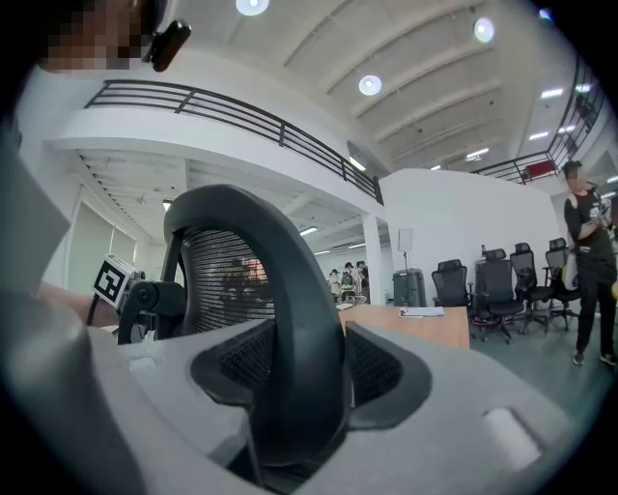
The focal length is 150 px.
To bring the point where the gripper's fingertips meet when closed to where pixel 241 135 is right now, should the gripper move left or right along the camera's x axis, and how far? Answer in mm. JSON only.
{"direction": "left", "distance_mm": 805}

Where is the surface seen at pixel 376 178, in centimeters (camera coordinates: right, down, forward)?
(194.6, -210.9, 397.1)

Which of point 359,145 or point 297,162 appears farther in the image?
point 359,145

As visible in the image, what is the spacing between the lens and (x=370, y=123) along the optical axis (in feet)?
13.63

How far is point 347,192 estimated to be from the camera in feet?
8.14

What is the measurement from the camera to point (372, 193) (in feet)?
12.66

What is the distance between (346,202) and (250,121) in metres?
1.99

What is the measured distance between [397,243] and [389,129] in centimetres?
453.1

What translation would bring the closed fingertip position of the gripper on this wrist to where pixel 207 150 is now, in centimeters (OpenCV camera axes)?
(-103.9, -103.0, 100.6)

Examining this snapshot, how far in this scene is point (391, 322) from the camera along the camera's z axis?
85.6 cm

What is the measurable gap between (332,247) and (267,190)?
458.2 centimetres

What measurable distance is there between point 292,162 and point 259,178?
607 millimetres

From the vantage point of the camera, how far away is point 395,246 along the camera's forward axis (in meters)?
3.37

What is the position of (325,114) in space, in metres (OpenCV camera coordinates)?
(0.341, -3.233, 2.802)

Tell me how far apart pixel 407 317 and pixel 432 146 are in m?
7.62

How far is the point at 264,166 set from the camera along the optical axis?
4.940ft

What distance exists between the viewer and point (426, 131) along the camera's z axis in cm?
389.0

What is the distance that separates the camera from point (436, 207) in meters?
2.63

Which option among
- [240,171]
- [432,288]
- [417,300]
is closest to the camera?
[240,171]

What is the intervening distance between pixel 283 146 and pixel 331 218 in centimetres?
224.2

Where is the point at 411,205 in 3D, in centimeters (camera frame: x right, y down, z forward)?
(244.4, -104.1, 309.1)

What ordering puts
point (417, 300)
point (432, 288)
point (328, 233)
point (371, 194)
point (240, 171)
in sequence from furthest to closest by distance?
point (328, 233), point (371, 194), point (432, 288), point (417, 300), point (240, 171)

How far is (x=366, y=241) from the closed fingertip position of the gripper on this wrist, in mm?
3148

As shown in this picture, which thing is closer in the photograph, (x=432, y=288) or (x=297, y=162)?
(x=297, y=162)

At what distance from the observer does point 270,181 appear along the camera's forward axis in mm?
2144

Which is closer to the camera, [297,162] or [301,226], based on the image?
[297,162]

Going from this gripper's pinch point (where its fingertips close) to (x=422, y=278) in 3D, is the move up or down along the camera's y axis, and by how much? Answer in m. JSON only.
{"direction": "down", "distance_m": 0.536}
